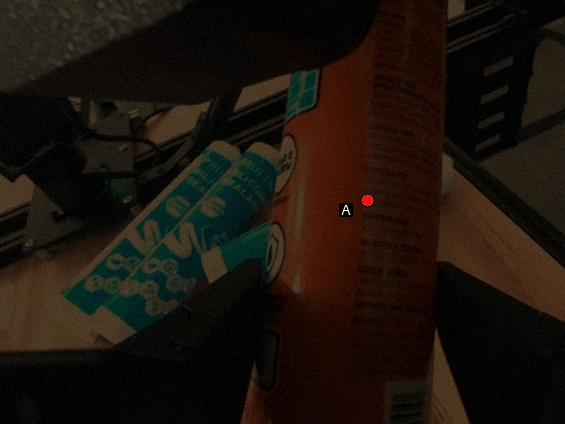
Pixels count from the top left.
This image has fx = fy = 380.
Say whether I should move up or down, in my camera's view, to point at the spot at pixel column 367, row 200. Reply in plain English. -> Going by the hand-eye camera, the hand must shift toward the spot at pixel column 367, row 200 up.
